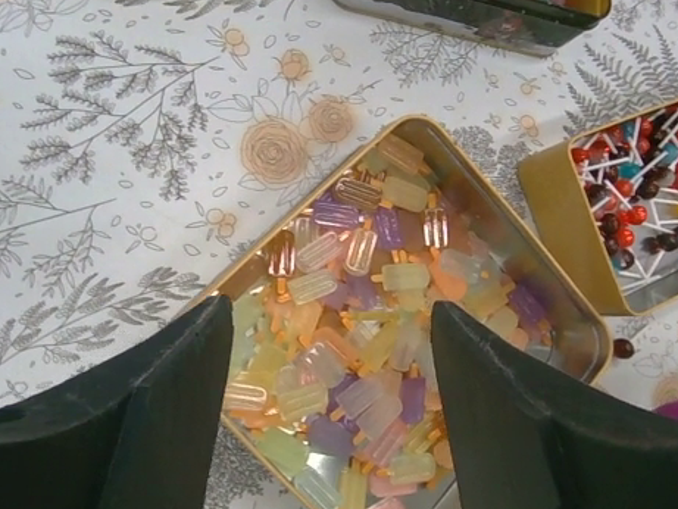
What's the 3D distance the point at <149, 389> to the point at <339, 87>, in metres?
0.294
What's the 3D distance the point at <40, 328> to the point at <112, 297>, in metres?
0.037
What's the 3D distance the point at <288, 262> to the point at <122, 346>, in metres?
0.096
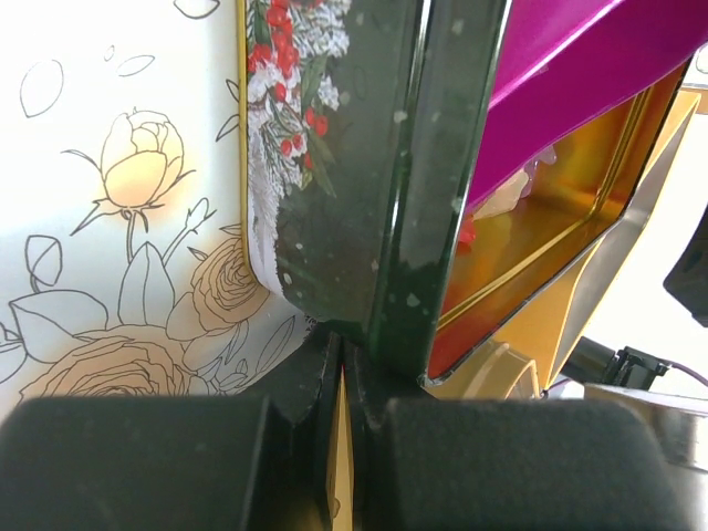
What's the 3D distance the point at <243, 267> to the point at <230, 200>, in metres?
0.019
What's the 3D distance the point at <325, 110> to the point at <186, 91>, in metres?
0.029
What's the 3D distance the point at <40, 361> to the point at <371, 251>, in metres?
0.067
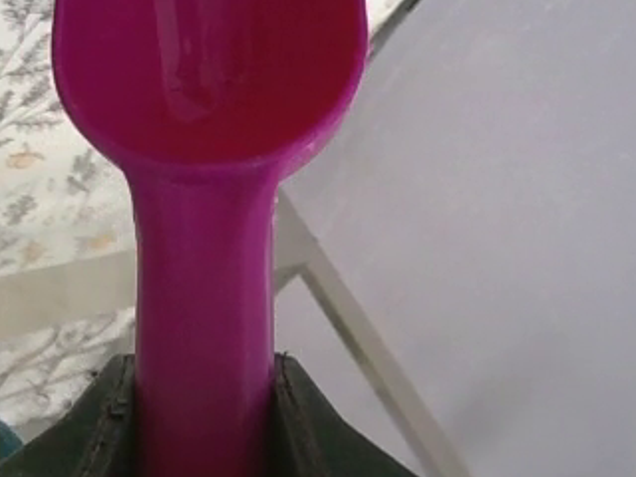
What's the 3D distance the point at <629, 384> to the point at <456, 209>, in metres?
0.135
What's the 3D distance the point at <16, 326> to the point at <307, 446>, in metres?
0.257
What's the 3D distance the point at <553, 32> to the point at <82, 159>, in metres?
0.257
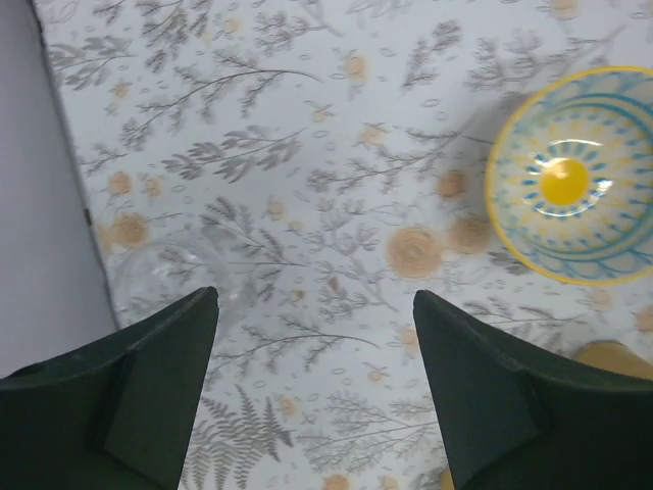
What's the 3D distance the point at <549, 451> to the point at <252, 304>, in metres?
0.271
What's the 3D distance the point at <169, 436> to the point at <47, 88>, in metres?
0.336
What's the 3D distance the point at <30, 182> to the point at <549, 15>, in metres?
0.385
